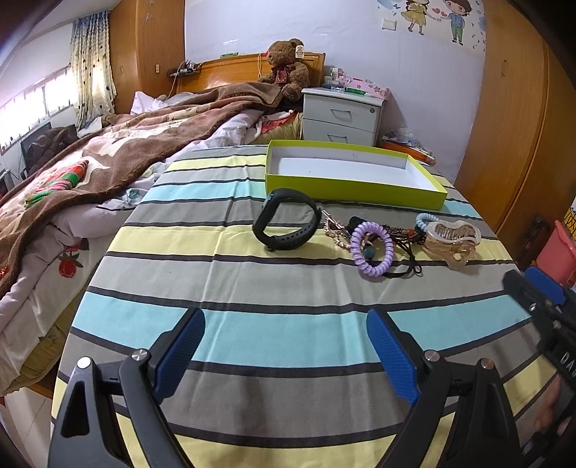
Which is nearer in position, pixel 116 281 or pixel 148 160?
pixel 116 281

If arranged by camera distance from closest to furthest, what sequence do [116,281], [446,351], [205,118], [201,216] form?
1. [446,351]
2. [116,281]
3. [201,216]
4. [205,118]

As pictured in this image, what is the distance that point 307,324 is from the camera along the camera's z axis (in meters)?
0.164

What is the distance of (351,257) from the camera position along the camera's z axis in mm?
215

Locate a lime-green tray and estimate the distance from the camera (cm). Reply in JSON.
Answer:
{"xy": [355, 192], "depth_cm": 27.3}

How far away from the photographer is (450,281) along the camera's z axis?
193mm

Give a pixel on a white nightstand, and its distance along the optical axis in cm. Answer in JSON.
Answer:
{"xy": [342, 117], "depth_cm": 93.5}

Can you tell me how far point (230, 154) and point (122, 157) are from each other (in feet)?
1.456

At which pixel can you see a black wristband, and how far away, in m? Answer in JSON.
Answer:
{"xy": [286, 219], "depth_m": 0.254}

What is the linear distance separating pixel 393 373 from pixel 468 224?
242 millimetres

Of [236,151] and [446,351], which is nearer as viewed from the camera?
[446,351]

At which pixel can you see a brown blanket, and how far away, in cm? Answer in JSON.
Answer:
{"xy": [107, 158], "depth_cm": 60.1}

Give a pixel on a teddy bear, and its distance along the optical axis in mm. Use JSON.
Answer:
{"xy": [286, 70], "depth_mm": 984}

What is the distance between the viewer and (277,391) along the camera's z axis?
0.413 ft

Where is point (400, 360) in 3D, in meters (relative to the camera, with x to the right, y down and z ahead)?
(0.046, 0.045, 0.071)

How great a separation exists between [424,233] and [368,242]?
0.083 metres

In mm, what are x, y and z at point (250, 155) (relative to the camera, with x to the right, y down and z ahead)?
(-65, -175, 392)

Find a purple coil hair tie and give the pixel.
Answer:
(372, 248)

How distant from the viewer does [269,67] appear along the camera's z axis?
1.223m

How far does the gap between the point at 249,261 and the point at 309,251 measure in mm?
61

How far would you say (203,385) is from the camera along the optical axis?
0.124 m

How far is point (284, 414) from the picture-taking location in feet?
0.373

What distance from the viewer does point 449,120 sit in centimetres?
96.3
